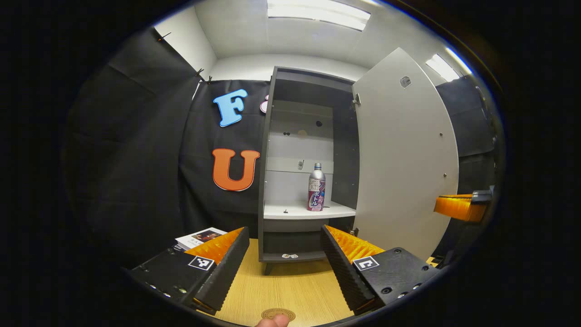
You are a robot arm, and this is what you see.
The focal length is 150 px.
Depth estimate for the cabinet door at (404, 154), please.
29.1 centimeters.
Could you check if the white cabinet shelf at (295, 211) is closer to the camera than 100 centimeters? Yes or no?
Yes.
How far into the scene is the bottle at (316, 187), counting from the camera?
49.2 centimeters.
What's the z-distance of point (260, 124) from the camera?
92.3 centimeters.
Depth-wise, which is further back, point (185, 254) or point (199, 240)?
Point (199, 240).
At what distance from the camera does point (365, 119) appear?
45.4 centimeters.
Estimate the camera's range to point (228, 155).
84.1 centimeters.
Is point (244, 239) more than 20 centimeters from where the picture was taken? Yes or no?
No.
